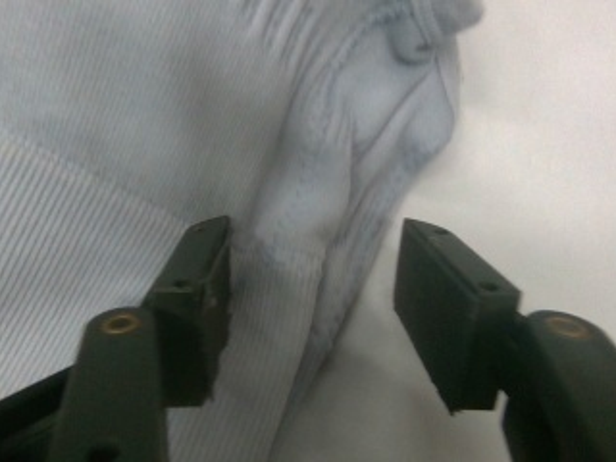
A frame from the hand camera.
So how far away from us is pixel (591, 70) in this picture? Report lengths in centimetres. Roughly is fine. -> 16
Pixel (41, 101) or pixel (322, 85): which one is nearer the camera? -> pixel (41, 101)
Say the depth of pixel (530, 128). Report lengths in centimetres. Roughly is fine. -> 15
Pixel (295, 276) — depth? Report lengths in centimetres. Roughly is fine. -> 10
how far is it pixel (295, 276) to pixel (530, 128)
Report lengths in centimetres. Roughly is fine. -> 10
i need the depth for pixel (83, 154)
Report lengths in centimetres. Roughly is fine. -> 10
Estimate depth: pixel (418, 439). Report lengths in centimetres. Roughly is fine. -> 11
